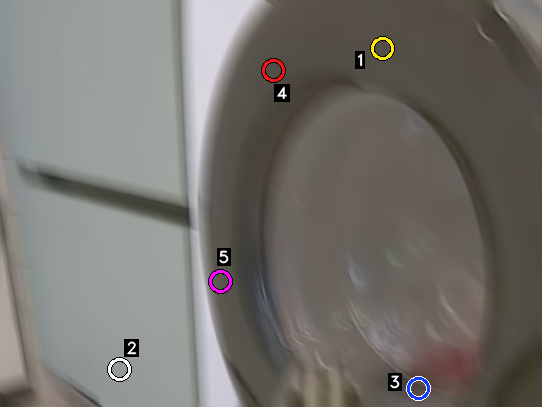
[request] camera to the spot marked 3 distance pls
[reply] It's roughly 20.8 inches from the lens.
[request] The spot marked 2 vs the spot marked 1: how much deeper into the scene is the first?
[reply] Something like 19.6 inches.
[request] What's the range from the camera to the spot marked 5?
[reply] It's 26.6 inches away.
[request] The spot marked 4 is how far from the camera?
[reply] It's roughly 22.5 inches from the lens.
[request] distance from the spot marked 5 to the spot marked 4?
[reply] The distance is about 9.7 inches.
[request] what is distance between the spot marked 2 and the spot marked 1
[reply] Just about 28.6 inches.
